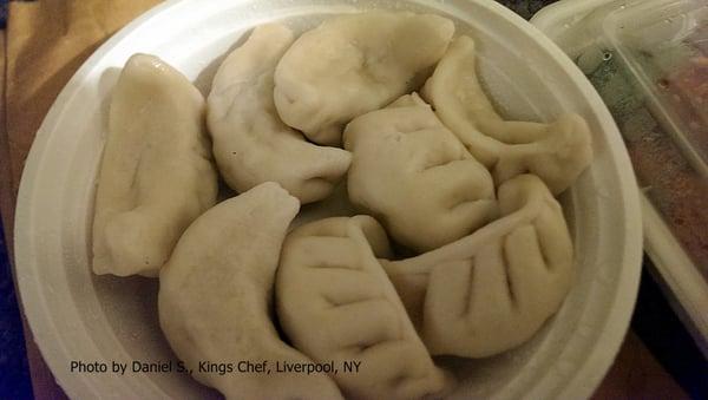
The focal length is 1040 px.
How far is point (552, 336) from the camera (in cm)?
32.8
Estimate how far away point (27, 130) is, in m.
0.41
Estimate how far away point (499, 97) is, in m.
0.39
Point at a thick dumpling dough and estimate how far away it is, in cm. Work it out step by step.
Position in the image: (150, 170)
Edge pixels: (131, 274), (166, 66)
Size in pixels = √((166 − 131)² + (274 − 66)²) = 211 px
True size ≈ 7.3 cm
Distance from the camera = focal length × true size ÷ size in pixels = 1040 × 7.3 ÷ 211 = 36.0 cm
